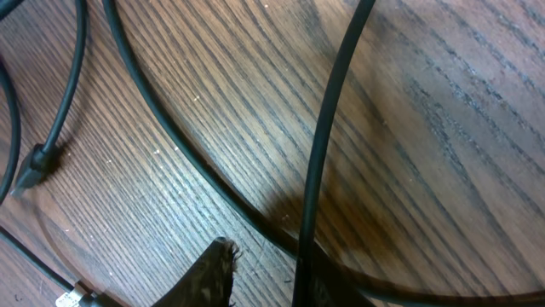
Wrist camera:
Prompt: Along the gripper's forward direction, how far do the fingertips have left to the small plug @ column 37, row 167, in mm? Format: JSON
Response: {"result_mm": 45}

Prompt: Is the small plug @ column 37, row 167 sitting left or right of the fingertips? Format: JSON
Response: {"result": "left"}

